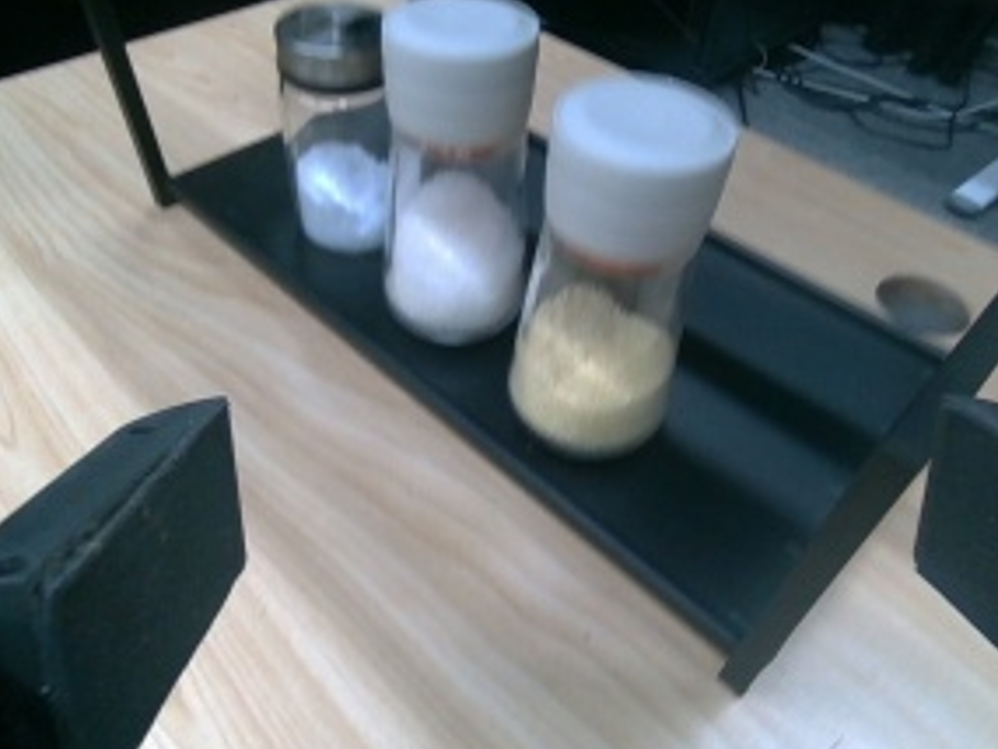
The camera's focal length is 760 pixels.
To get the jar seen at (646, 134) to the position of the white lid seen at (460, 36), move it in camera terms 54 mm to the left, 43 mm up and 34 mm forward.
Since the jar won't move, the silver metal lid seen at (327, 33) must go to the right in the image to meet it.
